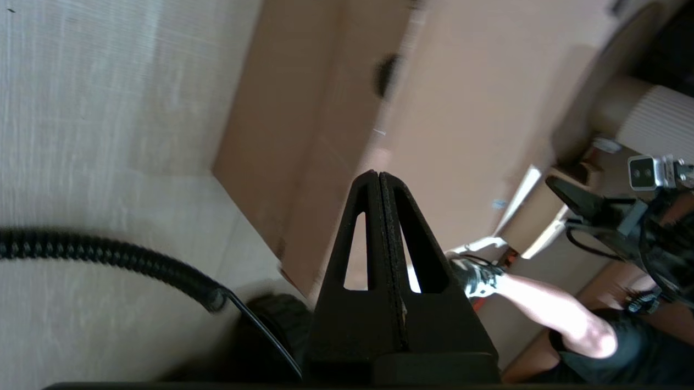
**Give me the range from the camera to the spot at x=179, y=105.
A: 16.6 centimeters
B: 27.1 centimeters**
B

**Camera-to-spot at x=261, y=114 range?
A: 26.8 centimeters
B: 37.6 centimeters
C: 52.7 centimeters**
A

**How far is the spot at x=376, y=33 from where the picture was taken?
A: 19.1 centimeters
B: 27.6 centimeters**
A

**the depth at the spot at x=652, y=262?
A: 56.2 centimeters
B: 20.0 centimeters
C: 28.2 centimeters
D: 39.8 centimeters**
D

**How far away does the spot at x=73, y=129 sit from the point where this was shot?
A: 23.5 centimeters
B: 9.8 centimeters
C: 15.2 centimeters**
A

